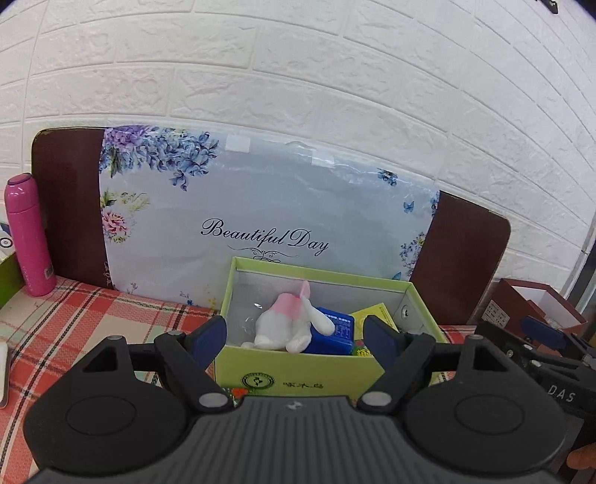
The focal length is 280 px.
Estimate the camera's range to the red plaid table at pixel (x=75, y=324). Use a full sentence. Seen from the camera, the red plaid table at pixel (x=75, y=324) lies at a depth of 294 millimeters.
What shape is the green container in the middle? It is a rectangular box.
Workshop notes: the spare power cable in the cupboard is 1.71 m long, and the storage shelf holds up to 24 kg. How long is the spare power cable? 1.71 m
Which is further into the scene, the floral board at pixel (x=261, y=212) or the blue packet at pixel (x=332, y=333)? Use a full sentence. In terms of distance to the camera, between the floral board at pixel (x=261, y=212) and the blue packet at pixel (x=332, y=333) the larger belongs to the floral board.
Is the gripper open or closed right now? It's open
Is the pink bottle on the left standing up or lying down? Standing upright
